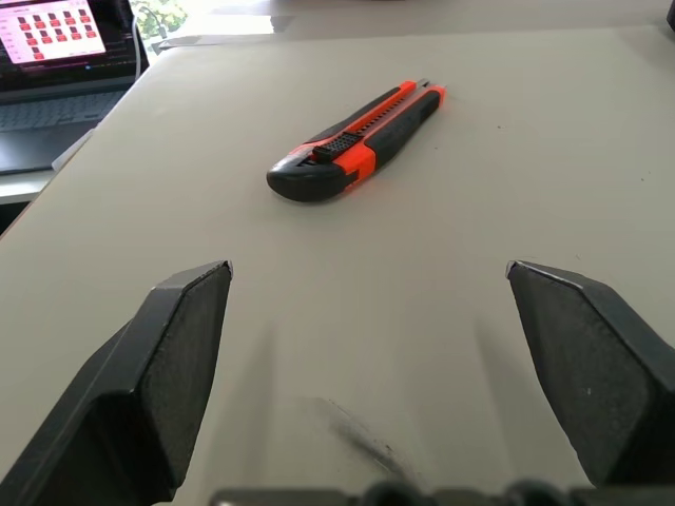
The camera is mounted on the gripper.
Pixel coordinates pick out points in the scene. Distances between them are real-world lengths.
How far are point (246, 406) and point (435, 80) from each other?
~228 mm
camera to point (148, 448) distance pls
~61 mm
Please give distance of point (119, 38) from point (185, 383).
~652 mm
